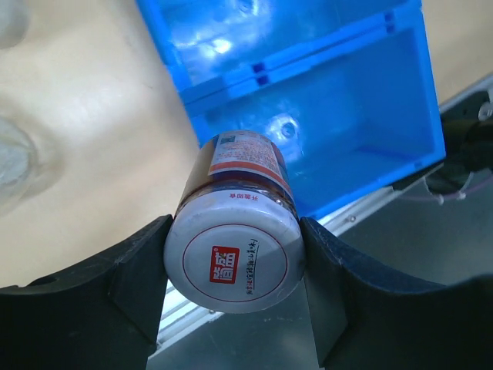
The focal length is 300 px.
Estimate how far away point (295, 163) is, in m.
0.405
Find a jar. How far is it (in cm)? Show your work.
Location: (235, 250)
Endpoints: (167, 238), (294, 209)
Size in the image = sqrt((294 - 167)^2 + (238 - 209)^2) = 130 px
Actual size ≈ 5.4 cm
Depth = focal length * actual size / size in the image = 300 * 5.4 / 130 = 12.5 cm
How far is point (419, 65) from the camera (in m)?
0.297
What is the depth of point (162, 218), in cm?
14.1
